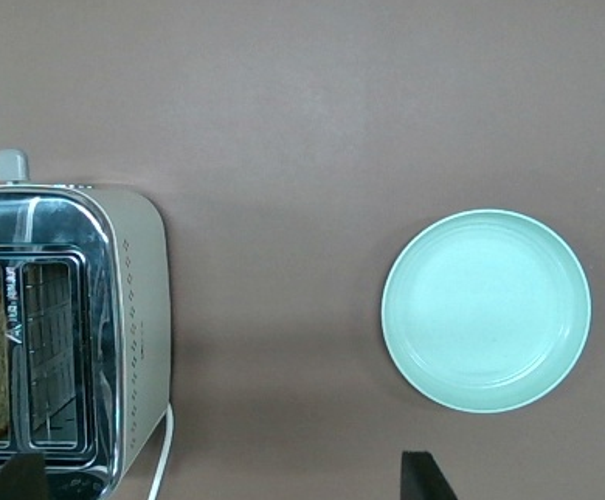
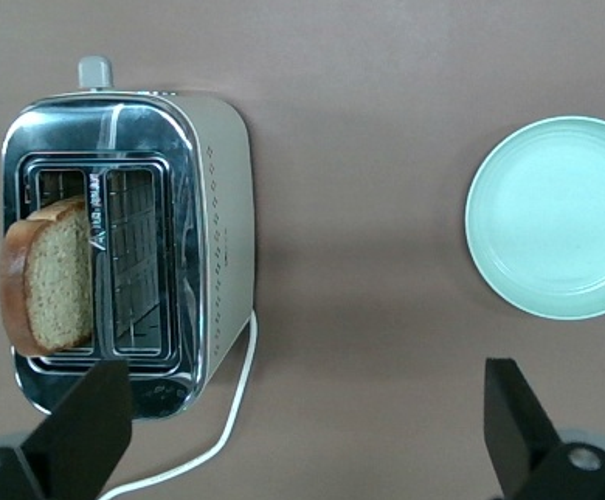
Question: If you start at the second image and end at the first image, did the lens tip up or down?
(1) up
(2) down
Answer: 1

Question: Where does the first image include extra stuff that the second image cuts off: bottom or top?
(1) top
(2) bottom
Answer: 1

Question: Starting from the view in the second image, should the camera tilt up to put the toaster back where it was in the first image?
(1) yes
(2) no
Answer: 1

